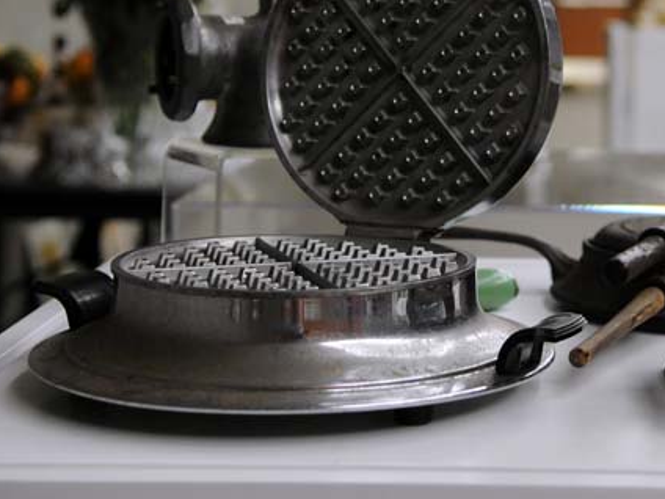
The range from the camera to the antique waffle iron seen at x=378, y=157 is 47 in.
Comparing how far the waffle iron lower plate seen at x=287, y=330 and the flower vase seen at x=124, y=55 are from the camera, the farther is the flower vase.
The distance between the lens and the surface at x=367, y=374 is 39 in.
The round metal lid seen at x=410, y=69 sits 47 in from the camera.
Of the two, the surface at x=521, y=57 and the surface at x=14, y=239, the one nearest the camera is the surface at x=521, y=57.
